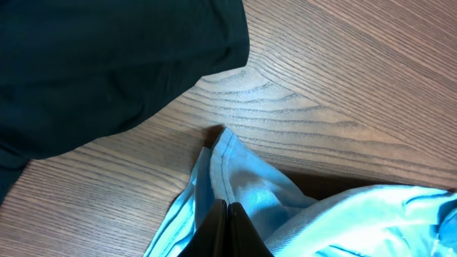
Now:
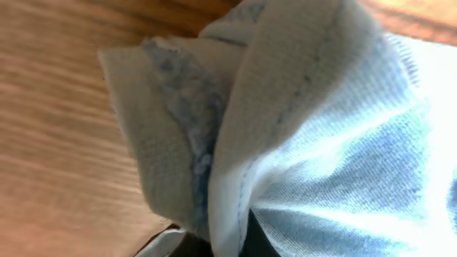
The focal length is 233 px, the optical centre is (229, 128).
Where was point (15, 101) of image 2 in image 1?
[88, 213]
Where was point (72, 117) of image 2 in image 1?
[106, 219]
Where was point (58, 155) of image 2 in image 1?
[94, 233]
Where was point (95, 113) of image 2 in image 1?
[114, 217]
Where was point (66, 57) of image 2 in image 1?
[111, 200]
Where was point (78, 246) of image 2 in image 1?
out of view
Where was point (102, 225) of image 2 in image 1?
out of view
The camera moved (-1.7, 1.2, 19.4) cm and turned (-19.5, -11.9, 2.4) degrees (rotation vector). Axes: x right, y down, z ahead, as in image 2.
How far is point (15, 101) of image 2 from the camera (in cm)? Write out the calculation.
Match in image 1: (88, 213)
Lens distortion: small
Corrected for the turn = (88, 213) rotated by (19.5, 11.9, -2.4) degrees = (155, 130)
Shift in x = 155 - 15 = 140 px
Pixels from centre = 155 - 229 = -74 px
Depth = (focal length · move right - pixels from centre · move ahead) / shift = (233 · (-1.7) - (-74) · 19.4) / 140 = (-396.1 - (-1435.6)) / 140 = 1039.5 / 140 = 7.4 cm
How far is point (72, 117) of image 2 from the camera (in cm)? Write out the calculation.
Match in image 1: (106, 219)
Lens distortion: small
Corrected for the turn = (106, 219) rotated by (19.5, 11.9, -2.4) degrees = (170, 135)
Shift in x = 170 - 72 = 98 px
Pixels from centre = 170 - 229 = -59 px
Depth = (focal length · move right - pixels from centre · move ahead) / shift = (233 · (-1.7) - (-59) · 19.4) / 98 = (-396.1 - (-1144.6)) / 98 = 748.5 / 98 = 7.6 cm
